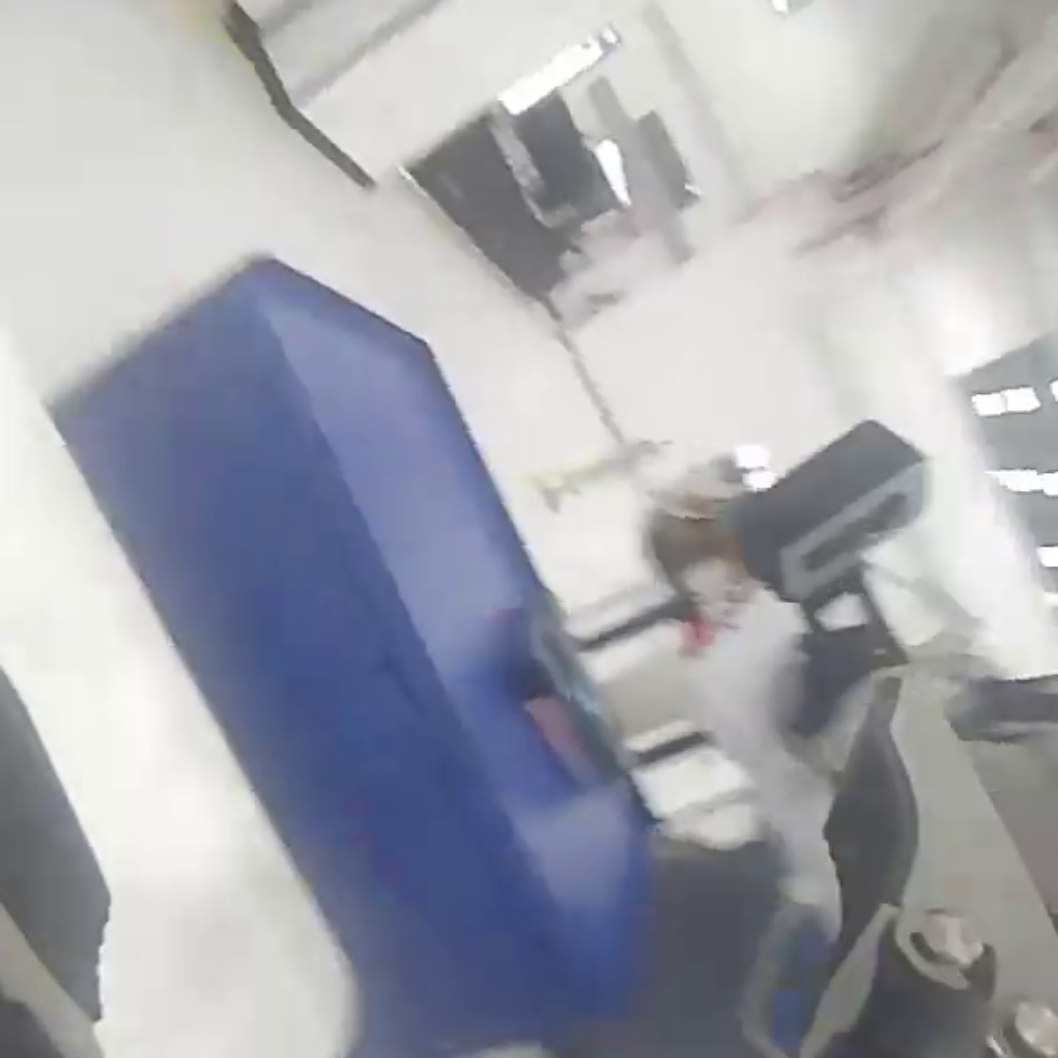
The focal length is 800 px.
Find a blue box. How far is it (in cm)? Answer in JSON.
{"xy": [339, 598], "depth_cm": 61.2}
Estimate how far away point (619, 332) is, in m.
4.94
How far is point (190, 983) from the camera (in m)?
0.47
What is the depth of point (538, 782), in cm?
67.7
